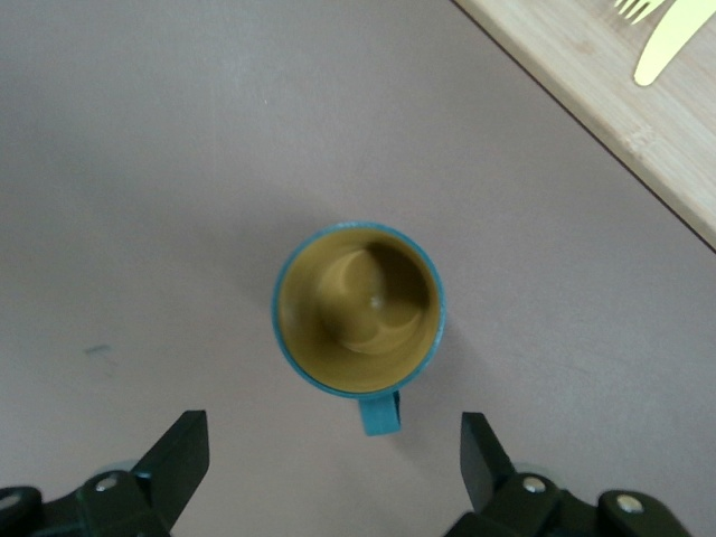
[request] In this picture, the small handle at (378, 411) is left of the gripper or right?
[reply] right
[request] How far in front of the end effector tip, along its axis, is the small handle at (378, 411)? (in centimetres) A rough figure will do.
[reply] 5
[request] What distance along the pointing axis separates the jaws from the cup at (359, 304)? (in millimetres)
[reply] 137
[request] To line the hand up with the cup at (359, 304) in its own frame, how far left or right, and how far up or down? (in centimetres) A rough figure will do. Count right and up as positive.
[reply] [1, 3]
